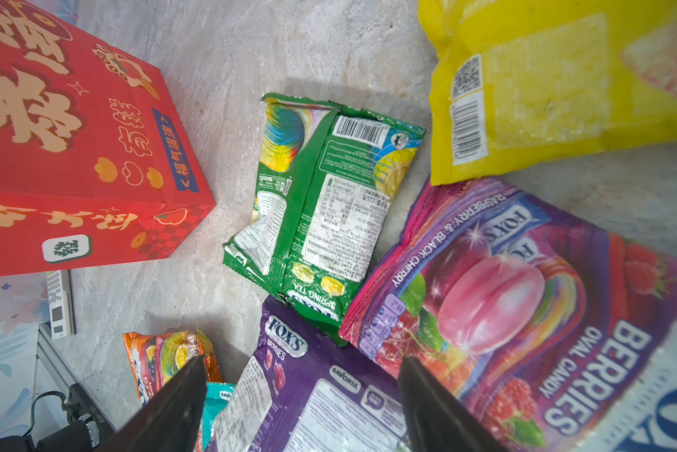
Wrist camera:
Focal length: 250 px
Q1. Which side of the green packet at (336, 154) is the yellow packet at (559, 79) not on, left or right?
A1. Left

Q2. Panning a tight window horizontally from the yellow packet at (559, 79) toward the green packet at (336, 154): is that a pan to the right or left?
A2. Left

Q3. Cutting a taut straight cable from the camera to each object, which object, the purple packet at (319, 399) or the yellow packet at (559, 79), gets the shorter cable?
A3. The yellow packet

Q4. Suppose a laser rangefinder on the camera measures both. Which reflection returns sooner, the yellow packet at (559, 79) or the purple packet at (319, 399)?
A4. The yellow packet

